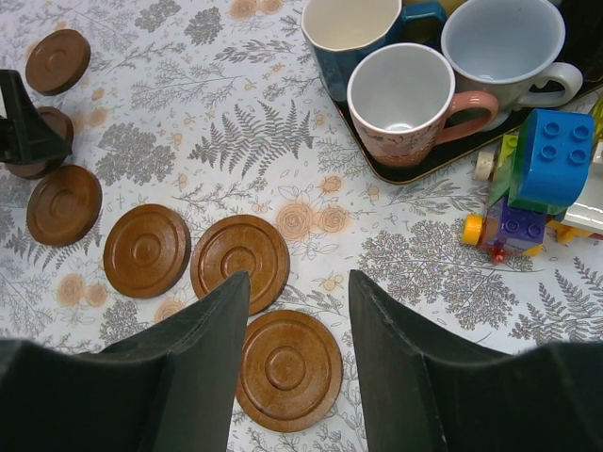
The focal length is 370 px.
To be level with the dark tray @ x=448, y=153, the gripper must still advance one hundred ninety-six millimetres.
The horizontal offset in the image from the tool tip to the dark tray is one hundred thirty-eight millimetres right.
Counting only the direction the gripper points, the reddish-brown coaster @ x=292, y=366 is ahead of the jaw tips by forty-five millimetres.
